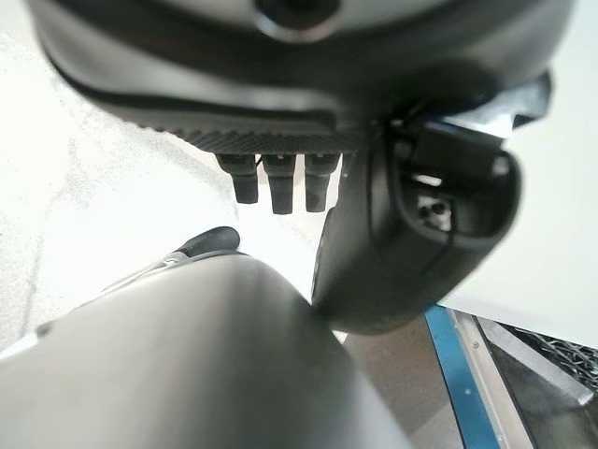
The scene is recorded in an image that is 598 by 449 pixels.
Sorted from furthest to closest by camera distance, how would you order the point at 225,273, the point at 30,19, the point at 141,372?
the point at 30,19, the point at 225,273, the point at 141,372

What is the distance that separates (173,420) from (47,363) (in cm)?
6.9

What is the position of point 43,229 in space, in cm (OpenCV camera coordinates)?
(-52.4, -1.6, 55.6)

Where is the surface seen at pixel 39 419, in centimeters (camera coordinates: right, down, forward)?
(-7.8, 5.2, 8.0)

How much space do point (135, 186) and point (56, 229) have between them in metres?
0.170

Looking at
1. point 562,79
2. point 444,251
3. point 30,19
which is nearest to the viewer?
point 444,251

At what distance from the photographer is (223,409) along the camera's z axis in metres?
0.062

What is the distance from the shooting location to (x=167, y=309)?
9.4 cm

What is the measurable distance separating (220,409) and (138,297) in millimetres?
59

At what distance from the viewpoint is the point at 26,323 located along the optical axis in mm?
570

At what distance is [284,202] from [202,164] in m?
0.509

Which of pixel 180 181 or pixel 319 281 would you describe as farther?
pixel 180 181

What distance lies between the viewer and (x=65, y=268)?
574mm

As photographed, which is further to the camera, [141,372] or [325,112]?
[141,372]

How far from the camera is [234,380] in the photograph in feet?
0.230

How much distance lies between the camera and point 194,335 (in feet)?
0.278

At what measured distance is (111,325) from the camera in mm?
91

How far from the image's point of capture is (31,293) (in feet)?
1.849

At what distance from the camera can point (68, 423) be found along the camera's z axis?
0.078 metres

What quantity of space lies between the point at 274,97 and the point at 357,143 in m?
0.020

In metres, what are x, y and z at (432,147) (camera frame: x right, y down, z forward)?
(0.020, -0.015, 0.048)

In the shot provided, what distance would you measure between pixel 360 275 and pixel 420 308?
1.6cm

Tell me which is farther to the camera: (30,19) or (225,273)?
(30,19)
